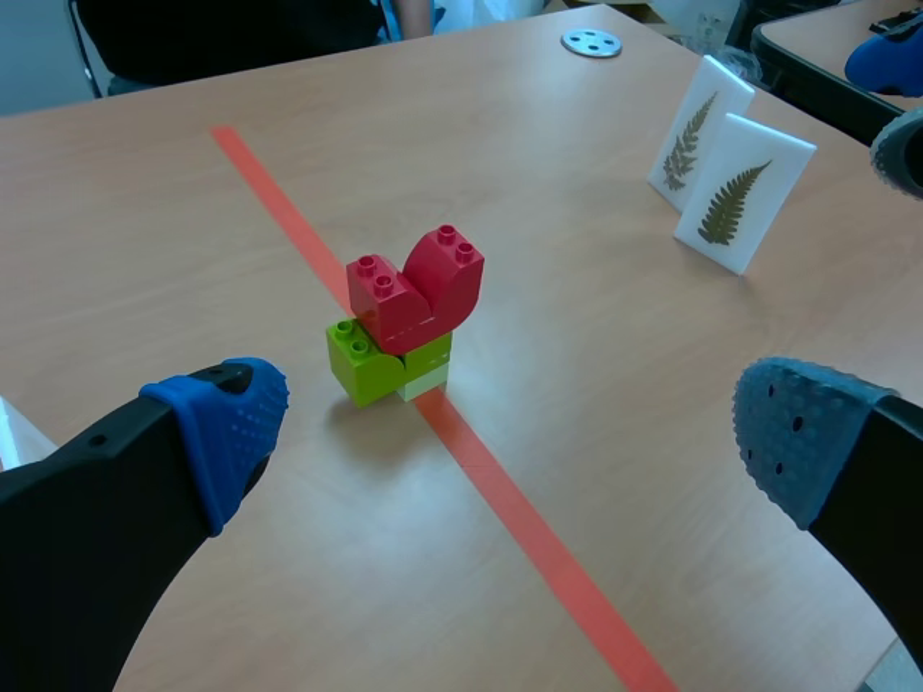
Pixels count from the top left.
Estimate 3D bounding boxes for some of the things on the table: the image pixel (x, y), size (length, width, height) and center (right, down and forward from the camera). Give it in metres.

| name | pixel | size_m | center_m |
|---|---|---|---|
| green toy block | [367, 374] | [0.041, 0.025, 0.055] | [-0.054, 0.018, 0.311] |
| green toy block | [433, 355] | [0.028, 0.006, 0.044] | [-0.020, 0.014, 0.324] |

